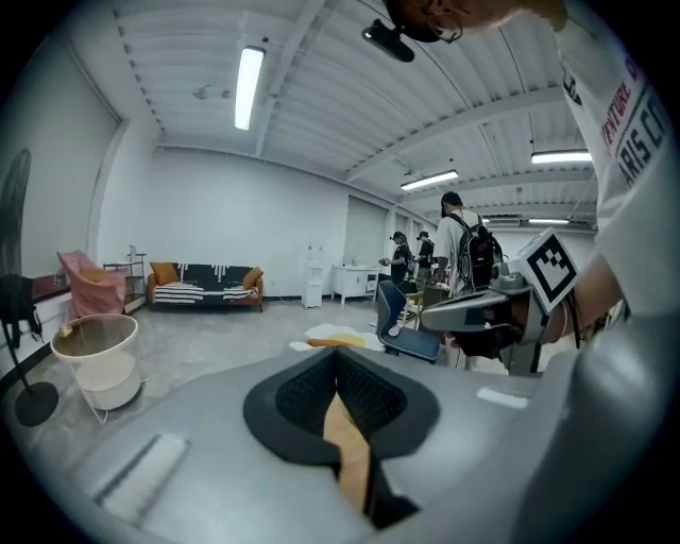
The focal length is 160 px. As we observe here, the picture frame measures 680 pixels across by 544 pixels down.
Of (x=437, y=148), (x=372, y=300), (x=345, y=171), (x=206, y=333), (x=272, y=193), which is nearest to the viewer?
(x=206, y=333)

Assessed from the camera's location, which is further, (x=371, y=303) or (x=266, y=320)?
(x=371, y=303)

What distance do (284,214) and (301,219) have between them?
0.371 m

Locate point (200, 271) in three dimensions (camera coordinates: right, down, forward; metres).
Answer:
(-2.347, 0.023, 2.222)

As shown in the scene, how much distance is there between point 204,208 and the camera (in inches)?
86.46

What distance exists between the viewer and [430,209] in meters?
4.901

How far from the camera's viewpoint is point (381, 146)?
2281 mm

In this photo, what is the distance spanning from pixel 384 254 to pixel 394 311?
3.681 metres

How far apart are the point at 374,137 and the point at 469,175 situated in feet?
7.360

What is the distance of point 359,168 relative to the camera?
2.965m

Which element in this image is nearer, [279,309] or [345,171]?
[279,309]

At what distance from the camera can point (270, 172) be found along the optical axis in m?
2.744

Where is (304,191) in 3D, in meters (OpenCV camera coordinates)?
(-0.730, -1.675, 3.174)

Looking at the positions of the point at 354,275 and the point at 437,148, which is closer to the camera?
the point at 437,148

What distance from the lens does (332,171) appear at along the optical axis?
3218 millimetres

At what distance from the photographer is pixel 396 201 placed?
172.06 inches

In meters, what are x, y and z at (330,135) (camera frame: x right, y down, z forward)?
(-0.125, -2.187, 2.142)

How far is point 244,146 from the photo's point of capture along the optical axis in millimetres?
2214

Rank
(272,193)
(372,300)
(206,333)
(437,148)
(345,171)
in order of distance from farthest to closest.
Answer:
(372,300), (345,171), (272,193), (437,148), (206,333)

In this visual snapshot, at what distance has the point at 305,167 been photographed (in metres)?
2.911

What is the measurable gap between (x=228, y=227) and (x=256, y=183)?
3.268 ft

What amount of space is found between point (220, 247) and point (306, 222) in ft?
5.740

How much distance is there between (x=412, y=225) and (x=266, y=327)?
5.442m
